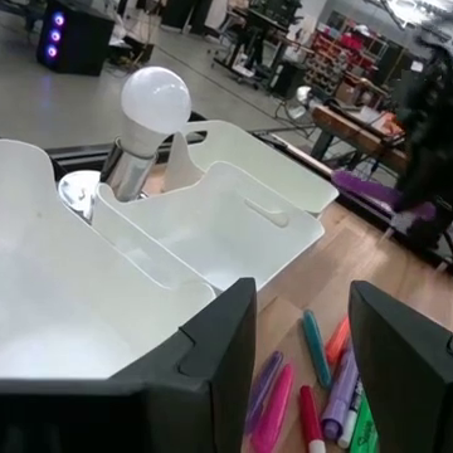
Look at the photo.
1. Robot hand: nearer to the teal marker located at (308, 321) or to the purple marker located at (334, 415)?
The purple marker.
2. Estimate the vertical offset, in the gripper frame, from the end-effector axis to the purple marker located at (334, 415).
Down: 0.176 m.
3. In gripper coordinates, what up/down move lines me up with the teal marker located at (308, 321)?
Down: 0.164 m.
